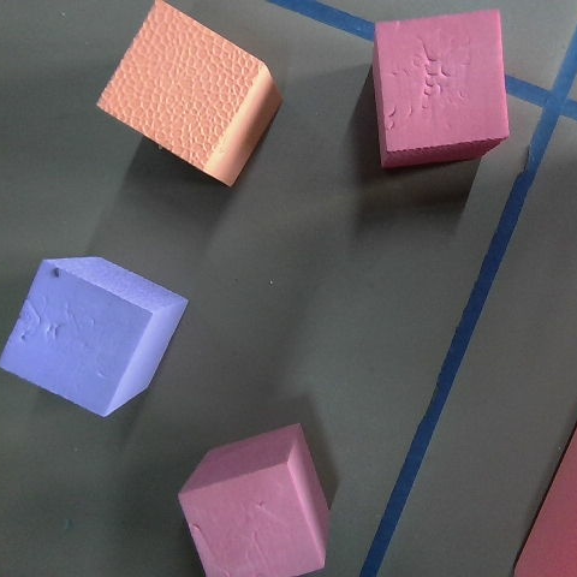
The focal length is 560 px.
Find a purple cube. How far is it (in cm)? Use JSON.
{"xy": [94, 329], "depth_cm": 27.7}
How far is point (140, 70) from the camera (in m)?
0.266
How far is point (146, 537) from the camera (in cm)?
34.4
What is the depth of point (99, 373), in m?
0.279
